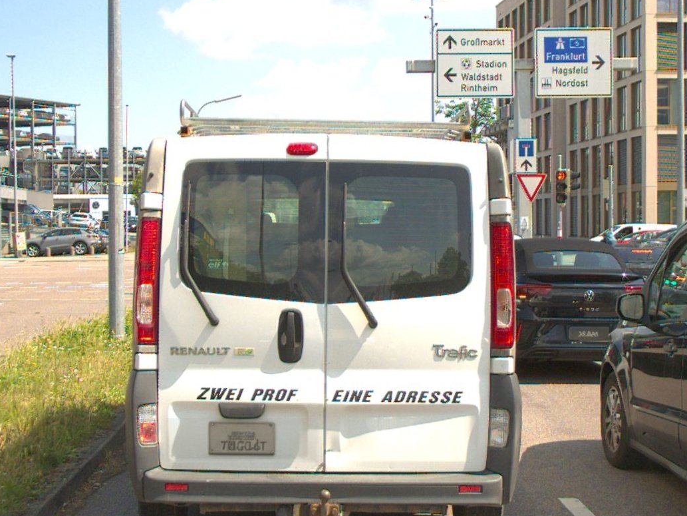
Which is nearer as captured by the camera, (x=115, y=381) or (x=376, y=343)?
(x=376, y=343)

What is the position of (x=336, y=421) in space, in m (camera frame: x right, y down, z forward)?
(-0.03, 0.70, 4.82)

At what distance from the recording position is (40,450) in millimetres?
6676

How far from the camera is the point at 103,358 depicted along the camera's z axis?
407 inches

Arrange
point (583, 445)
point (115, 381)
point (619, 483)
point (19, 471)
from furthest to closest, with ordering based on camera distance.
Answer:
point (115, 381) > point (583, 445) > point (619, 483) > point (19, 471)

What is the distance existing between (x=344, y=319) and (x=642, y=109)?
229 ft

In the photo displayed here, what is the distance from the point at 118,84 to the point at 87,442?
21.5 ft

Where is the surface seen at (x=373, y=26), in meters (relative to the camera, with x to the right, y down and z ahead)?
(0.79, -5.82, 28.21)

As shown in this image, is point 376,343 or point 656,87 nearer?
point 376,343

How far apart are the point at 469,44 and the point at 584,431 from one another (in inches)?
824

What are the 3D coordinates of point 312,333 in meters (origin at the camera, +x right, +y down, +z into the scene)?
(-0.14, 0.32, 4.83)

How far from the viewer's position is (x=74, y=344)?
1232cm

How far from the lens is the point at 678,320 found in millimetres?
6619

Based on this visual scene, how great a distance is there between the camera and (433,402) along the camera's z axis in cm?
484

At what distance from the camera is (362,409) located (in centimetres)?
485

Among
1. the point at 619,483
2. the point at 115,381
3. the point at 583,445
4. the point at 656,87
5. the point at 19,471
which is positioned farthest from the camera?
the point at 656,87

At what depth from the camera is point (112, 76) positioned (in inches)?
507

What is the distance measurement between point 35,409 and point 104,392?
1263 millimetres

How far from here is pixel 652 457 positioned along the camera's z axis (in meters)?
7.17

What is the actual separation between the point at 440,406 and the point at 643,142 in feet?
228

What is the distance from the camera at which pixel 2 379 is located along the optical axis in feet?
31.7

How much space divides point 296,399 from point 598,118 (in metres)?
77.4

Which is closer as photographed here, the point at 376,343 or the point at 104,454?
the point at 376,343
